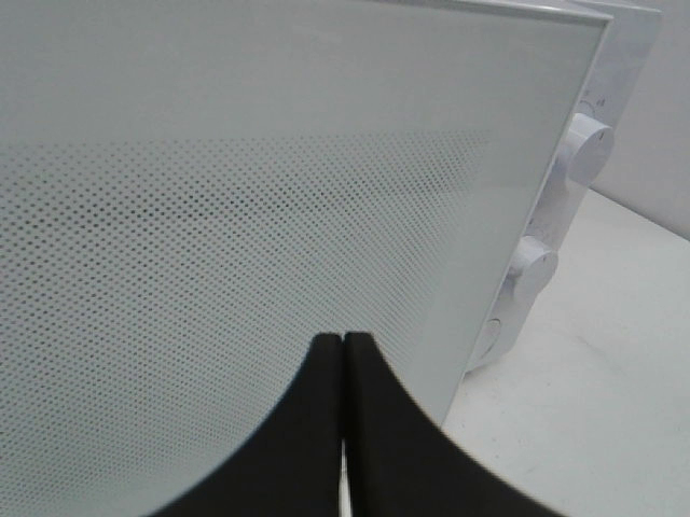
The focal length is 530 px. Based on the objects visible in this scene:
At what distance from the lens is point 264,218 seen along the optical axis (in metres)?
0.168

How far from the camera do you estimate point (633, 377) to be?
0.406 m

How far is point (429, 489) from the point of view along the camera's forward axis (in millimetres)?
63

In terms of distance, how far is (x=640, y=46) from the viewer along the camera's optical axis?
28.4cm

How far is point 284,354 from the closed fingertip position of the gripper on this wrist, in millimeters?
83

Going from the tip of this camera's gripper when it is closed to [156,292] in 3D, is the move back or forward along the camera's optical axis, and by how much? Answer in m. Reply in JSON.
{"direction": "forward", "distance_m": 0.041}

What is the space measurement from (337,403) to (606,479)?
312 millimetres

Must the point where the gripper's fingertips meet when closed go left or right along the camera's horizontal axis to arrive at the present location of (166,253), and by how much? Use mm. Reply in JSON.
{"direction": "left", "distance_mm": 52}

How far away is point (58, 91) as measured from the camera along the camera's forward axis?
0.415ft

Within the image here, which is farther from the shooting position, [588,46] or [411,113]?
[588,46]

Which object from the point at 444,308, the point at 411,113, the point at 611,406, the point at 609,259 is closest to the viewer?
the point at 411,113

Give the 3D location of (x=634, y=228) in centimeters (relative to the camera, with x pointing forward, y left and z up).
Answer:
(62.1, -33.7, 0.7)

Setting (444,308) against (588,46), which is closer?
(588,46)

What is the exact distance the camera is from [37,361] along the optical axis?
153 mm

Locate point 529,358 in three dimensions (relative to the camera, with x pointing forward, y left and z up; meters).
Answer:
(0.407, -0.142, -0.094)

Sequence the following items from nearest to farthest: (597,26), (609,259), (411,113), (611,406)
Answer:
(411,113) → (597,26) → (611,406) → (609,259)

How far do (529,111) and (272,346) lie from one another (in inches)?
5.15

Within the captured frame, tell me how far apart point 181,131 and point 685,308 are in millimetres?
512

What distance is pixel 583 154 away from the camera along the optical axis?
269mm

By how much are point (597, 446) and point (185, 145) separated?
1.085 ft

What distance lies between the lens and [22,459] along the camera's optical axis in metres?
0.165

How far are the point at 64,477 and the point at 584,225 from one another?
1.876 feet

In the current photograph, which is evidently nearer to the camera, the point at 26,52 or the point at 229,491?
the point at 229,491

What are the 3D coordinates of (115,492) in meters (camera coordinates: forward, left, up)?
(0.191, 0.081, -0.092)

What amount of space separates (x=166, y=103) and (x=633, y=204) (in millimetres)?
668

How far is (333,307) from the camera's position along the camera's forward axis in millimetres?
201

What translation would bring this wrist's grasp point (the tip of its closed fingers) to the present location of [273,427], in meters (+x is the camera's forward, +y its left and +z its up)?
(-0.041, 0.010, 0.003)
